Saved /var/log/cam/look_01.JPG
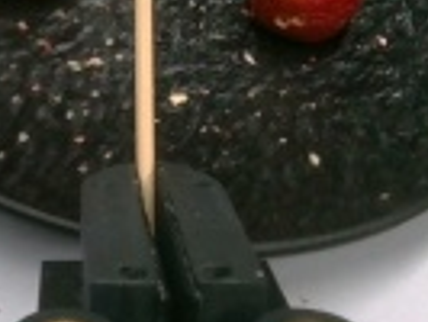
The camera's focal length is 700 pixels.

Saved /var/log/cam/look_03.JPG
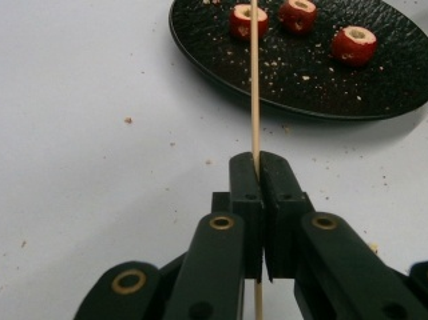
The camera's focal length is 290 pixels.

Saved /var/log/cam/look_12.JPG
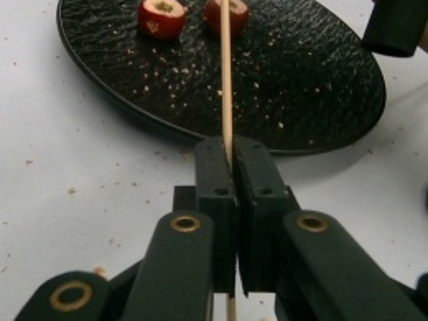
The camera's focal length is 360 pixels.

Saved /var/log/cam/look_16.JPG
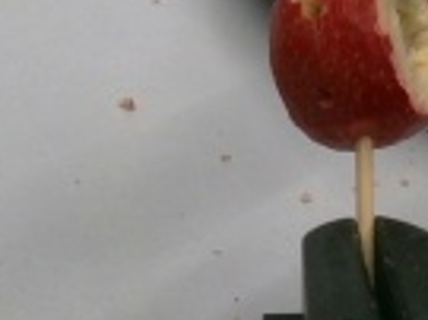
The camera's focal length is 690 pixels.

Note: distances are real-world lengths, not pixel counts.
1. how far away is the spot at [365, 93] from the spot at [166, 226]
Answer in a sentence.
As the crow flies, the spot at [166, 226] to the spot at [365, 93] is 8.6 cm.
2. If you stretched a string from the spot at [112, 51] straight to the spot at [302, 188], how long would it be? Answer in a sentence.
The spot at [112, 51] and the spot at [302, 188] sit about 7.3 cm from each other.
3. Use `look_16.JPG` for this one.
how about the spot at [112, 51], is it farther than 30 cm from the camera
No
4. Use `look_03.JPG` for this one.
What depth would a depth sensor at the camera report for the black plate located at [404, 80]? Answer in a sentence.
The depth of the black plate located at [404, 80] is 20.0 cm.
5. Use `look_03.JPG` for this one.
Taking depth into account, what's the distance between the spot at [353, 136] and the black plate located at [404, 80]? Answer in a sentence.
Going straight from the spot at [353, 136] to the black plate located at [404, 80] covers 6.3 cm.
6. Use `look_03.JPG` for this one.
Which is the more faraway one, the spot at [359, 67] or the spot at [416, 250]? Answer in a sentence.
Comparing how far the spot at [359, 67] and the spot at [416, 250] are from the camera, the farther is the spot at [359, 67].
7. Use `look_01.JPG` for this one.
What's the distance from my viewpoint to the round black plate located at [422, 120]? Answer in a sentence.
Along the camera's viewing axis, the round black plate located at [422, 120] is 19.4 cm out.
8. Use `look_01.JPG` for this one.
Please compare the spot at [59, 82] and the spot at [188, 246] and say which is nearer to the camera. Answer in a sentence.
Of the spot at [59, 82] and the spot at [188, 246], the one in front from the camera's view is the spot at [188, 246].
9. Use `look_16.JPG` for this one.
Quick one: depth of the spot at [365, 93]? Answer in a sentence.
The z-distance from the camera to the spot at [365, 93] is 8.9 cm.
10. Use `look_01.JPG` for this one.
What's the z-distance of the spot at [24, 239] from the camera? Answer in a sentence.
Along the camera's viewing axis, the spot at [24, 239] is 16.7 cm out.
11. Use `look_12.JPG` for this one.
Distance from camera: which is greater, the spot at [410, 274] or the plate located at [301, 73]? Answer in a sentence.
Between the plate located at [301, 73] and the spot at [410, 274], the one that lies farther from the camera is the plate located at [301, 73].
